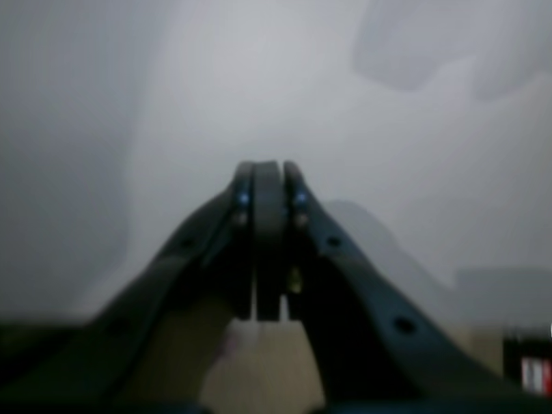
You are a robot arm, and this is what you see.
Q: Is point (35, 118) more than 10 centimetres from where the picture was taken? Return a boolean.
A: True
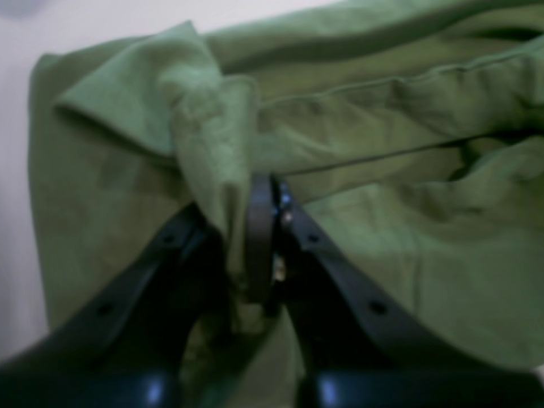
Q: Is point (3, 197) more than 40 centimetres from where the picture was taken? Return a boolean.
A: False
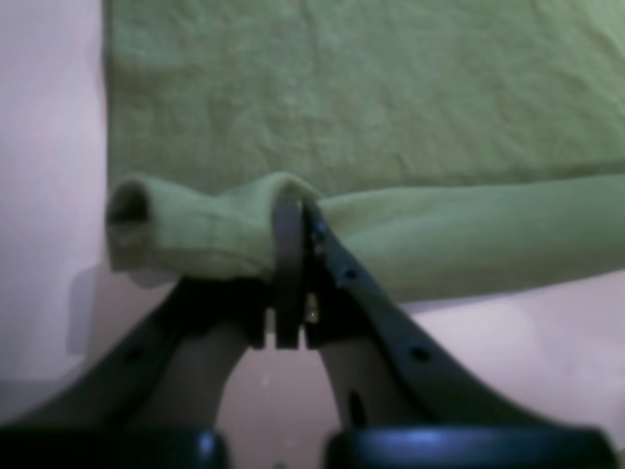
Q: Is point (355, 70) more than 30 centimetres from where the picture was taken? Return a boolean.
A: False
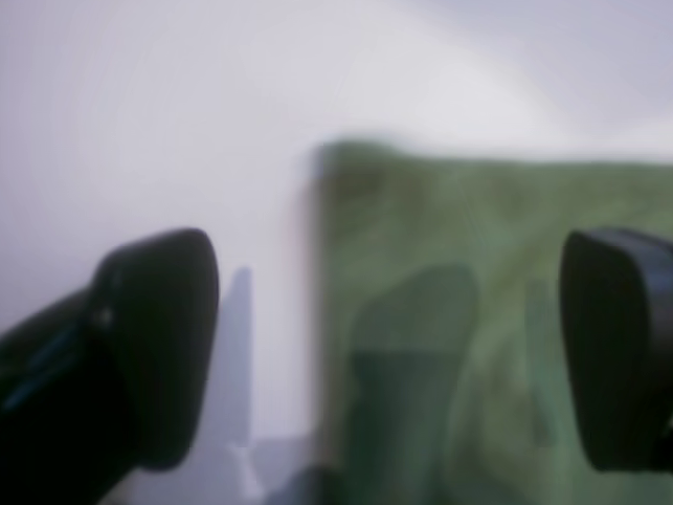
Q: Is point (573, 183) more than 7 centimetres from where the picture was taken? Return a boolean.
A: True
